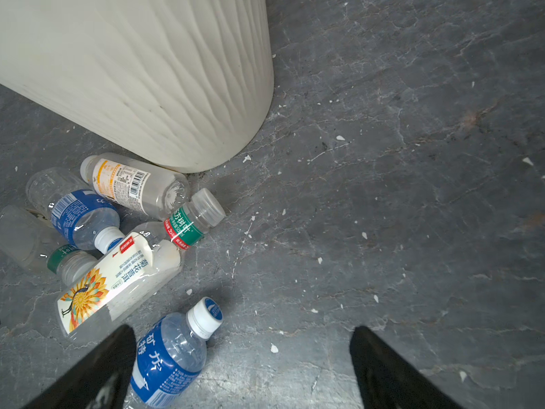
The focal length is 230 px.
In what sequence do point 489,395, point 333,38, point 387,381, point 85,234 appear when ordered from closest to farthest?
point 387,381 < point 489,395 < point 85,234 < point 333,38

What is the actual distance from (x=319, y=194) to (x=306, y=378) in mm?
174

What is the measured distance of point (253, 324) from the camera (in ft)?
0.81

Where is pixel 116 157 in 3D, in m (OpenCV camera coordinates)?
(-0.198, -0.055, 0.267)

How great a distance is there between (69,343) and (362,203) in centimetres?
40.8

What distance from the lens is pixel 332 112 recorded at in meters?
0.28

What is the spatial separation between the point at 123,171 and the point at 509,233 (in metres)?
0.39

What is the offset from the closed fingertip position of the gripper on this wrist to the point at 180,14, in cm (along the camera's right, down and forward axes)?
(-4.1, -15.4, 3.4)

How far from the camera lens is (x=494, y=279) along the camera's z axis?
8.79 inches

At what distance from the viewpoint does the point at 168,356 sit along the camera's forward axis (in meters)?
0.19

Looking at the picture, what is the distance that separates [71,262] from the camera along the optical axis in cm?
25.2

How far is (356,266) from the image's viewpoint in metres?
0.24

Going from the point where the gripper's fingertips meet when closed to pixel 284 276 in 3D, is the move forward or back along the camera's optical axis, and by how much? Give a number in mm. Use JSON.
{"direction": "forward", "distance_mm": 158}

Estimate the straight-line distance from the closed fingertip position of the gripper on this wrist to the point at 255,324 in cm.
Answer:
16.8

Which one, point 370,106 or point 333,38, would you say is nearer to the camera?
point 370,106

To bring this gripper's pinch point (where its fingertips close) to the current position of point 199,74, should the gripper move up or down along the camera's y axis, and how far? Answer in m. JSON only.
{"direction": "up", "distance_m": 0.141}

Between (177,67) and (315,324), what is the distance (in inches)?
9.57

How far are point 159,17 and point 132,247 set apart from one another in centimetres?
19.1

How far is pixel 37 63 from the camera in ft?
0.36

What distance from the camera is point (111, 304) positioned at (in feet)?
0.72

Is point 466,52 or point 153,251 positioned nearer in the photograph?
point 153,251

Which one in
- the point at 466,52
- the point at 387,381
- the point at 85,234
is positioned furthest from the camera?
the point at 466,52

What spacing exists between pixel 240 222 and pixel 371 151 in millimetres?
163

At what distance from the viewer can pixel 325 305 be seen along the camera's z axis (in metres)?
0.24

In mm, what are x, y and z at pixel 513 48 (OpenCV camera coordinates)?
(238, -146, 264)

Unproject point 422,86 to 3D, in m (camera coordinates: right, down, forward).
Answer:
(0.160, -0.120, 0.271)

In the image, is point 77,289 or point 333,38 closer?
point 77,289
